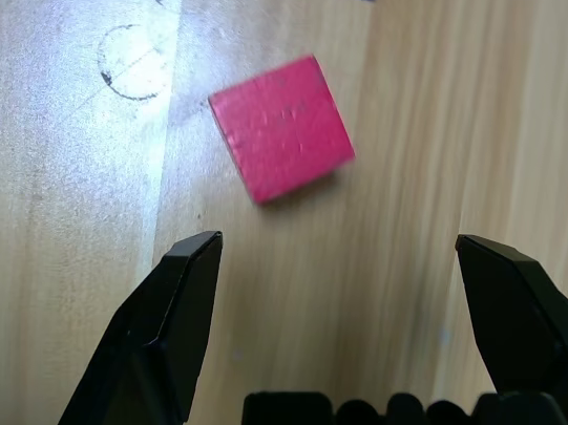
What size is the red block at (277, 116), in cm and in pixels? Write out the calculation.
Physical span ≈ 3.9 cm
Edges: (261, 76), (305, 182)
Span in the image = √((305 − 261)² + (182 − 76)²) = 115 px
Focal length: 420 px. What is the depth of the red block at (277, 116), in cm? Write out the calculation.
Distance from the camera = focal length × physical span ÷ span in the image = 420 × 3.9 ÷ 115 = 14.2 cm
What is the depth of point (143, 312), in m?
0.083
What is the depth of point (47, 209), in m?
0.165
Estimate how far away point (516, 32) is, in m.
0.191
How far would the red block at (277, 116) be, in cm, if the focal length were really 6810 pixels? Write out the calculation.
Distance from the camera = focal length × physical span ÷ span in the image = 6810 × 3.9 ÷ 115 = 230.9 cm
